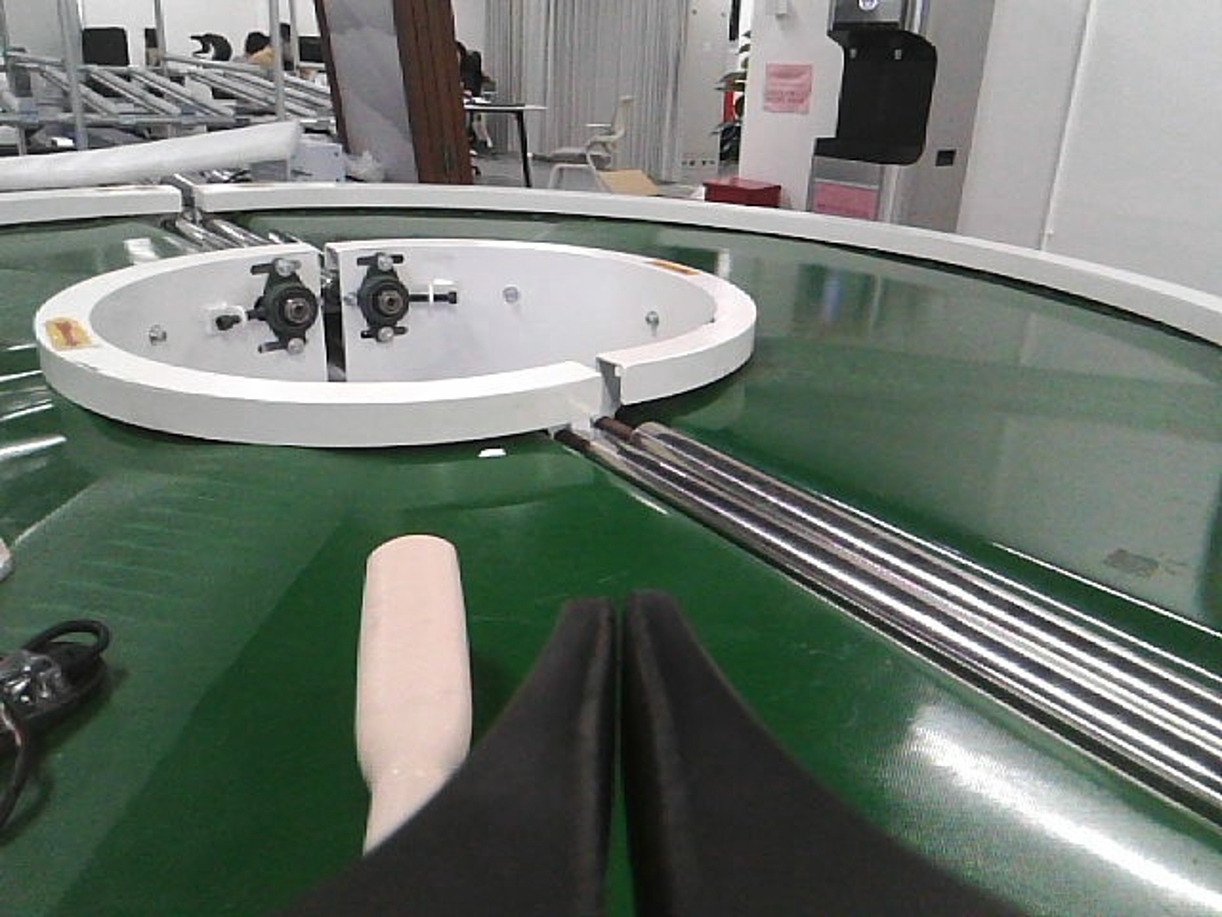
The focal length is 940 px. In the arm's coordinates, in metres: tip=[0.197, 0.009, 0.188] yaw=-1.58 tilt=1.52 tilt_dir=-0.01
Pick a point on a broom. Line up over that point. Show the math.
Broom: pixel (413, 671)
Going straight down, the gripper lands: below the picture
Gap right in the picture ≈ -0.058 m
Gap up in the picture ≈ 0.164 m
Picture right, in the arm's axes = (cos(yaw), sin(yaw)) = (cos(-1.58), sin(-1.58)) = (-0.009, -1.000)
Picture up, in the arm's axes = (-sin(yaw), cos(yaw)) = (1.000, -0.009)
Move = gap right · picture right + gap up · picture up = -0.058 · (-0.009, -1.000) + 0.164 · (1.000, -0.009) = (0.165, 0.057) m
Target = tip + move = (0.197, 0.009) + (0.165, 0.057) = (0.362, 0.066) m
Length of the move = √(0.165² + 0.057²) = 0.175 m
Lined up before the move (within 0.02 m)? 0.175 ≥ 0.02, so no
